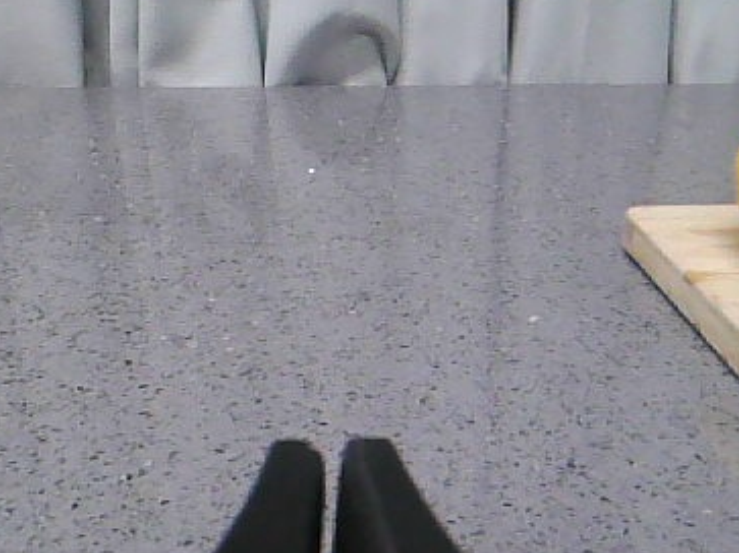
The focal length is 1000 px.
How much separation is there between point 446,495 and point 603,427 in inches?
2.43

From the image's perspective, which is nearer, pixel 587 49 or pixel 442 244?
pixel 442 244

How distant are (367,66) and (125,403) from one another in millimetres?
465

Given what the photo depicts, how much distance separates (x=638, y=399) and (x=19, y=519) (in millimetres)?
191

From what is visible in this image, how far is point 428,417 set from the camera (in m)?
0.32

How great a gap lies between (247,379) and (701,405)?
0.480ft

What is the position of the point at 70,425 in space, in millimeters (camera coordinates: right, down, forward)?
(-91, 46, 307)

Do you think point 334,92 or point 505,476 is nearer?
point 505,476

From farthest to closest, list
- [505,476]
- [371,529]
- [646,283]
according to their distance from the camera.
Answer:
[646,283], [505,476], [371,529]

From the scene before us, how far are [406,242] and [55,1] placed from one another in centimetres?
37.9

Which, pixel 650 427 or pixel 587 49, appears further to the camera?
pixel 587 49

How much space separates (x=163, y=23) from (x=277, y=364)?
431mm

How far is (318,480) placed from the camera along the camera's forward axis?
0.10 meters

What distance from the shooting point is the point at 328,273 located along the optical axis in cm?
41.9

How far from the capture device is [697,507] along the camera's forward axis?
27.8cm

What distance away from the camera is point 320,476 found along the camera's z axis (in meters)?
0.10

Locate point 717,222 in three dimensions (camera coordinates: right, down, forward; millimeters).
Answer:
(146, -23, 428)

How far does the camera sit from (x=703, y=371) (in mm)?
348

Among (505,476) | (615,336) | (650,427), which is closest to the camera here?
(505,476)

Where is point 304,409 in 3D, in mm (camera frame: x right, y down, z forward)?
(-21, 42, 318)

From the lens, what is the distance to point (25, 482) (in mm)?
279

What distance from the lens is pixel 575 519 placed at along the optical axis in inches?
10.66

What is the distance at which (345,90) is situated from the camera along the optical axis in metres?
0.71
